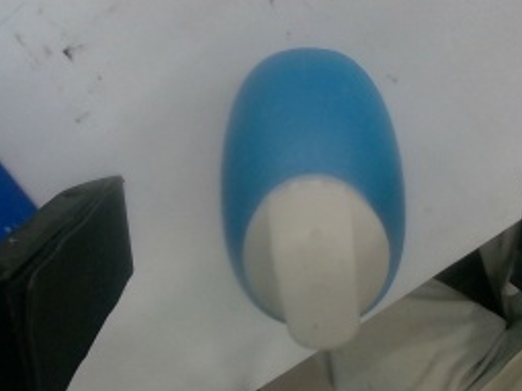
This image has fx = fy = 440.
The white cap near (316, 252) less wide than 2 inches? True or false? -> True
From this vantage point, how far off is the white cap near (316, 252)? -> 8.9 centimetres
